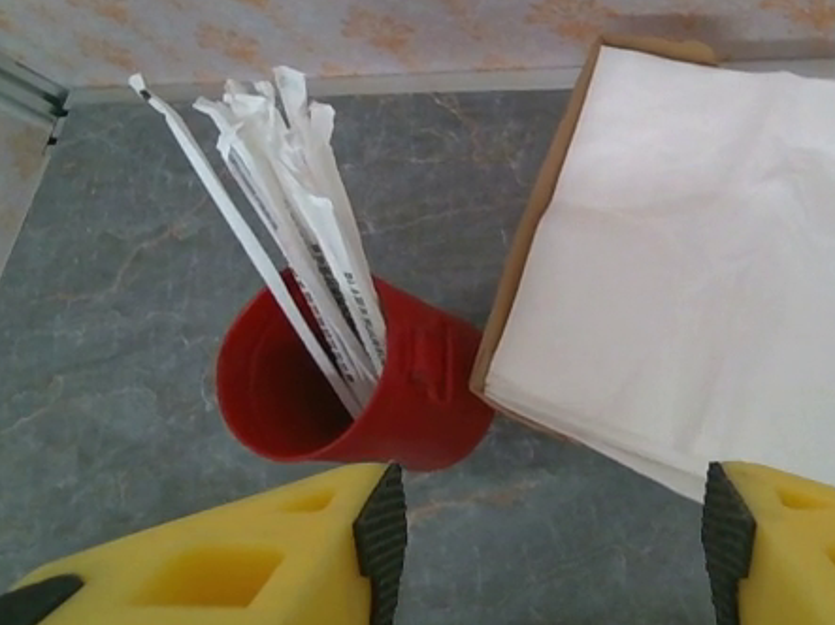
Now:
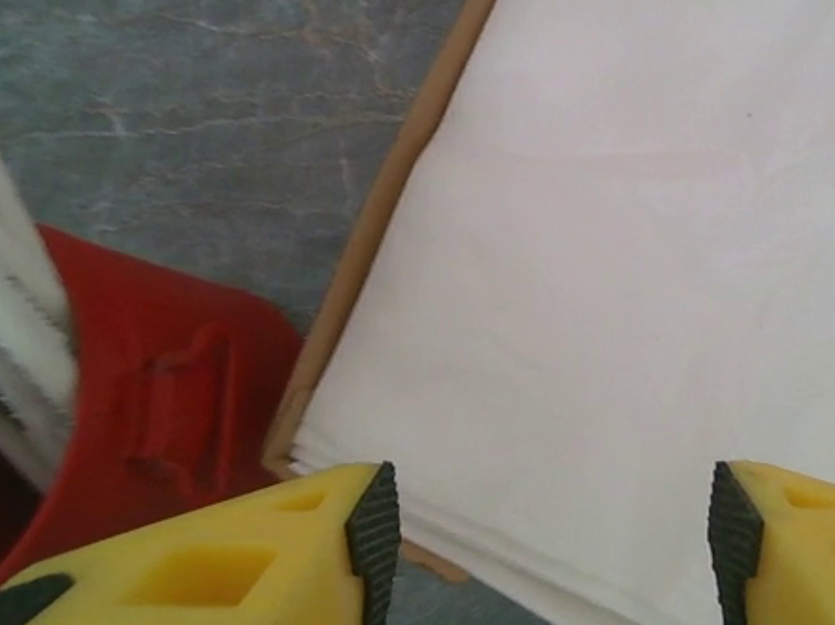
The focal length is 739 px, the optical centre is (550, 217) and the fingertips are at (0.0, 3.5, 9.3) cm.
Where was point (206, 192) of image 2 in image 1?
[424, 260]
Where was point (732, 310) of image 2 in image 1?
[723, 283]
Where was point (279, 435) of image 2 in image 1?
[478, 378]
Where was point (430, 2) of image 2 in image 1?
[545, 126]
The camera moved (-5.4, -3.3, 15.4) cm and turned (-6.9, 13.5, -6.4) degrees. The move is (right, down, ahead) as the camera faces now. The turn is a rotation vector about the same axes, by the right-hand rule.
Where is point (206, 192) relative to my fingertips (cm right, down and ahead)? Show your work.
Match in image 1: (424, 260)
Lens distortion: small
Corrected for the turn = (424, 260) rotated by (6.9, -13.5, 6.4) degrees = (234, 145)
Parallax in y = 145 - 192 = -47 px
Pixels from centre = 145 - 217 = -72 px
Depth = (focal length · move down - pixels from centre · move ahead) / parallax = (739 · (-3.3) - (-72) · 15.4) / (-47) = (-2438.7 - (-1108.8)) / (-47) = -1329.9 / (-47) = 28.3 cm
Right of the camera = (x - centre x) · depth / focal length = (206 - 550) · 28.3 / 739 = -13.2 cm
Down from the camera = (y - centre y) · depth / focal length = (192 - 217) · 28.3 / 739 = -1.0 cm
From the fingertips = (right, down, depth) - fingertips = (-13.2, -1.0, 28.3) - (0.0, 3.5, 9.3) = (-13.2, -4.5, 19.0) cm
Between the fingers? no
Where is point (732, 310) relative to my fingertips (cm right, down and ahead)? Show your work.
Match in image 1: (723, 283)
Lens distortion: small
Corrected for the turn = (723, 283) rotated by (6.9, -13.5, 6.4) degrees = (542, 202)
Parallax in x = 542 - 732 = -190 px
Pixels from centre = 542 - 550 = -8 px
Depth = (focal length · move right - pixels from centre · move ahead) / parallax = (739 · (-5.4) - (-8) · 15.4) / (-190) = (-3990.6 - (-123.2)) / (-190) = -3867.4 / (-190) = 20.4 cm
Right of the camera = (x - centre x) · depth / focal length = (732 - 550) · 20.4 / 739 = 5.0 cm
Down from the camera = (y - centre y) · depth / focal length = (310 - 217) · 20.4 / 739 = 2.6 cm
From the fingertips = (right, down, depth) - fingertips = (5.0, 2.6, 20.4) - (0.0, 3.5, 9.3) = (5.0, -0.9, 11.1) cm
Between the fingers? no
